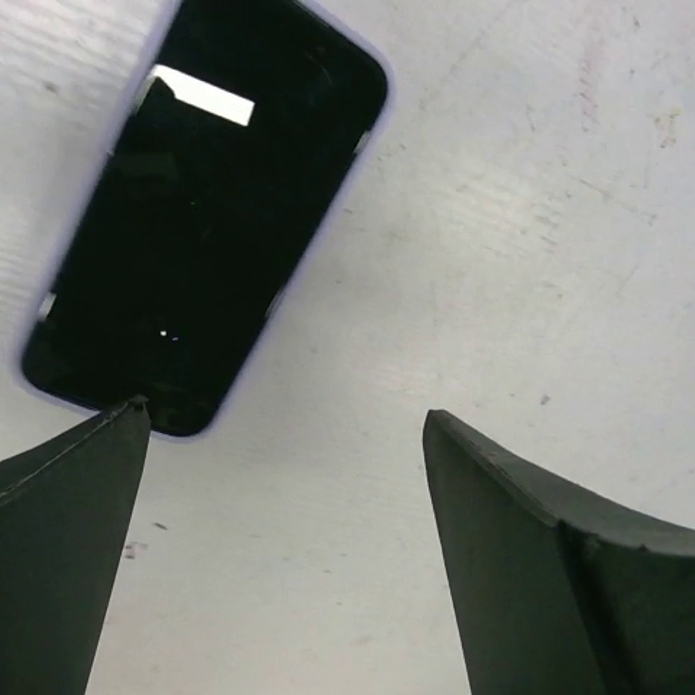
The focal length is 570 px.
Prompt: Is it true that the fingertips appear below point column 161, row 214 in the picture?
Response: Yes.

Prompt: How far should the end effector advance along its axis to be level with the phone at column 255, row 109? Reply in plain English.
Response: 9.6 cm along the approach axis.

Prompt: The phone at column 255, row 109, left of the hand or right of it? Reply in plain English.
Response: Left, as far as I can tell.

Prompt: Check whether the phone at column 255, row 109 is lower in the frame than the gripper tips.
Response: No.

